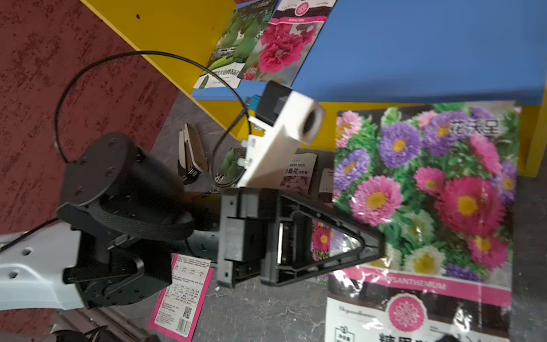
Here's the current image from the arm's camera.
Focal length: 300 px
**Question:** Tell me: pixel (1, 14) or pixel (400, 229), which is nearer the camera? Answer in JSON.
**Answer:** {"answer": "pixel (400, 229)"}

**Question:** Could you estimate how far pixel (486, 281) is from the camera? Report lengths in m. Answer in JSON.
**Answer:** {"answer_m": 0.167}

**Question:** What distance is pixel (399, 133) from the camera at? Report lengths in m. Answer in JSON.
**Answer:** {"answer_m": 0.198}

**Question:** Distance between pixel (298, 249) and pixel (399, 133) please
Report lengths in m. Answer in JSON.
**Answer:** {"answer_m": 0.106}

